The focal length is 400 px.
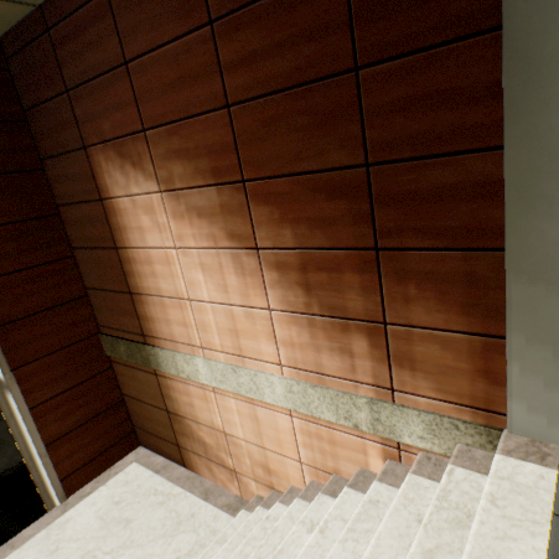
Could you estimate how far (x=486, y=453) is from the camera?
2.30 meters

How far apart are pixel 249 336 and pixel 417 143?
2.10 metres

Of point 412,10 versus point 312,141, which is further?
point 312,141

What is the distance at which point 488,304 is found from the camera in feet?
6.70

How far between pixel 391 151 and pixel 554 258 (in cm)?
99

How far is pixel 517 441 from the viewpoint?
2.10 metres

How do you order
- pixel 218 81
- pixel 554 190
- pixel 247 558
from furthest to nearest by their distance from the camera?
pixel 247 558 > pixel 218 81 > pixel 554 190

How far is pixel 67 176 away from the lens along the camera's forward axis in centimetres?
448

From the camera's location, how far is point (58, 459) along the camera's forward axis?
501 cm

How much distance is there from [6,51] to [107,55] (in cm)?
177

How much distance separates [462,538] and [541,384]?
0.87 metres

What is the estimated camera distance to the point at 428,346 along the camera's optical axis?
2369mm

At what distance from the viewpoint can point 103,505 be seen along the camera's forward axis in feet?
15.9

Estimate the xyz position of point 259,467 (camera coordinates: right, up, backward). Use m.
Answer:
(-0.18, -1.90, -4.05)

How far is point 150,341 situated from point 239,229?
7.02 ft

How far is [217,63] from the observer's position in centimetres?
270

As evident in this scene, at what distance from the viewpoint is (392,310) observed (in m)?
2.45

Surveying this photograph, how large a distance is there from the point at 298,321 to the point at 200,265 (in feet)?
3.53

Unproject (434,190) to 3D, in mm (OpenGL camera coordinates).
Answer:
(835, 477, -2039)

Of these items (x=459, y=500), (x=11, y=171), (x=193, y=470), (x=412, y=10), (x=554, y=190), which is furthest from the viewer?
(x=193, y=470)

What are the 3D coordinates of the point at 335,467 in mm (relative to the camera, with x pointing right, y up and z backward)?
(486, -1591, -3311)

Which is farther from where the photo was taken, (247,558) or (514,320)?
(247,558)

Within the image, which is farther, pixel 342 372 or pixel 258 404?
pixel 258 404
